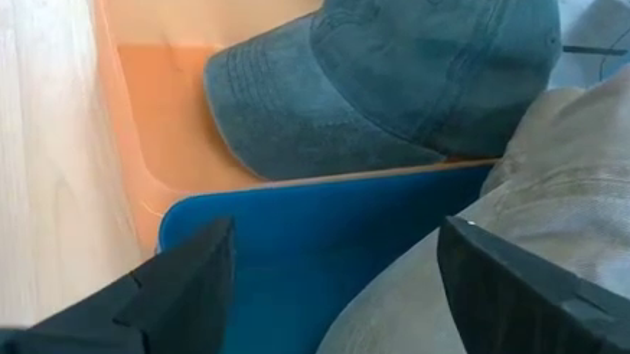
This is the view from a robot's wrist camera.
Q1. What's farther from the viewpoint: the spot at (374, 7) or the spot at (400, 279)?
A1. spot at (374, 7)

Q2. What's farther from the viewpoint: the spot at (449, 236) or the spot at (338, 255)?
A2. spot at (338, 255)

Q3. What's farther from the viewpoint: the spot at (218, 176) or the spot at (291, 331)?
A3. spot at (218, 176)

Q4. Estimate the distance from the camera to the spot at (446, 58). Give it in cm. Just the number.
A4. 24.9

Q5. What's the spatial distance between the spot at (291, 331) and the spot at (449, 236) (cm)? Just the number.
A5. 15.8

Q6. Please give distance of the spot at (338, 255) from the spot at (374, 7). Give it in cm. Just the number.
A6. 14.3

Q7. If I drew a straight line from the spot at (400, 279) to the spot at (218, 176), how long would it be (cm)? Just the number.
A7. 12.8

